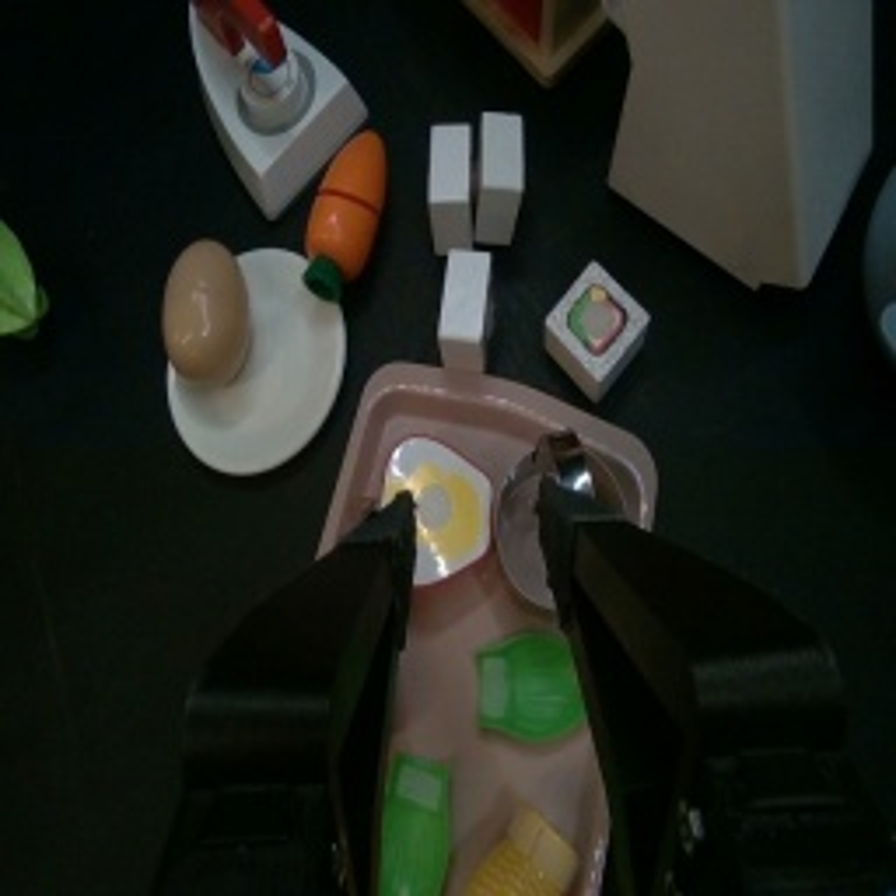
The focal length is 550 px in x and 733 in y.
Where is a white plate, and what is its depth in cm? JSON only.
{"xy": [264, 418], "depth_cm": 26.9}
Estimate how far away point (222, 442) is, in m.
0.27
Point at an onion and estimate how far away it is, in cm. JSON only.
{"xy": [211, 313], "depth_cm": 24.4}
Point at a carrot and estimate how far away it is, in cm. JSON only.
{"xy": [344, 208], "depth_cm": 26.0}
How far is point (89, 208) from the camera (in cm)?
32.0
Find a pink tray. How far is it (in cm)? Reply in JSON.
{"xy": [379, 474], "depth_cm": 26.2}
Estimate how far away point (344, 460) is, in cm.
26.5
